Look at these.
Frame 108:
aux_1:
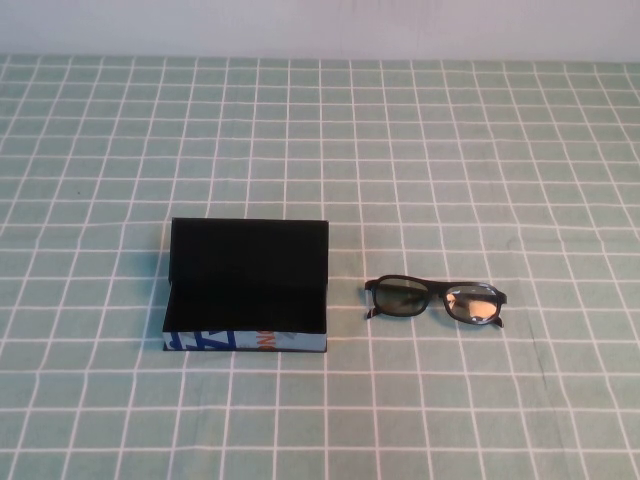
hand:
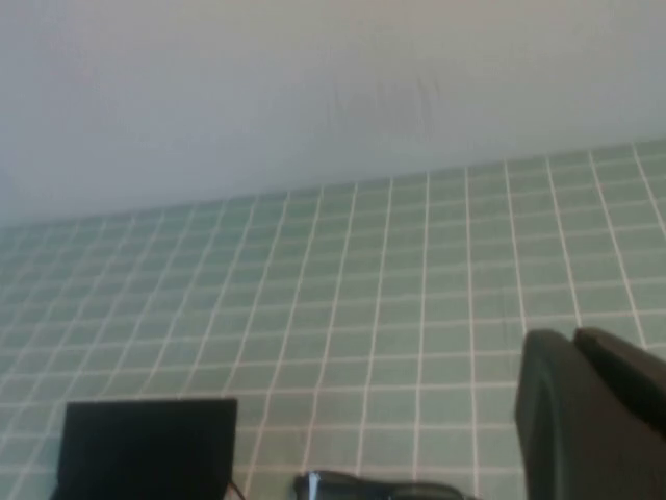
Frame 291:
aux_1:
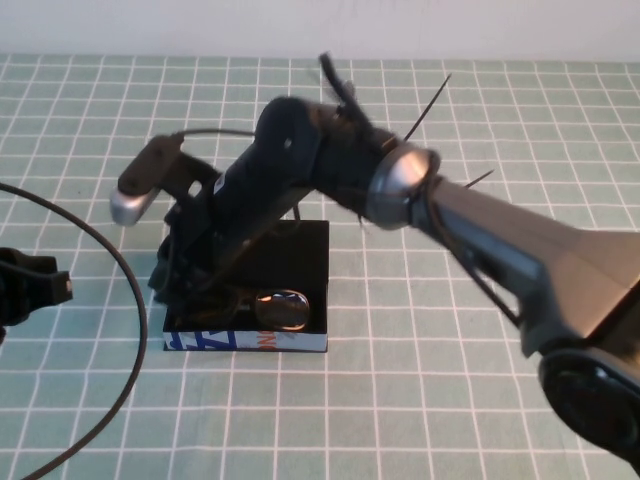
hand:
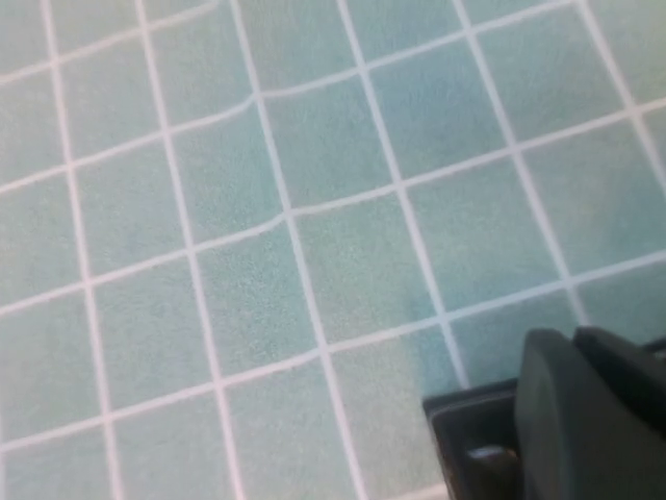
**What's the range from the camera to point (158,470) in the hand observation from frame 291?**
~23.3 cm

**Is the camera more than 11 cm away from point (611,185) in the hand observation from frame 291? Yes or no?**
Yes

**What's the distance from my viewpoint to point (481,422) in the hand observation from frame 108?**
~56.2 cm

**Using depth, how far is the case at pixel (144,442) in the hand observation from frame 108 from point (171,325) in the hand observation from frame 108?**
~23.7 cm

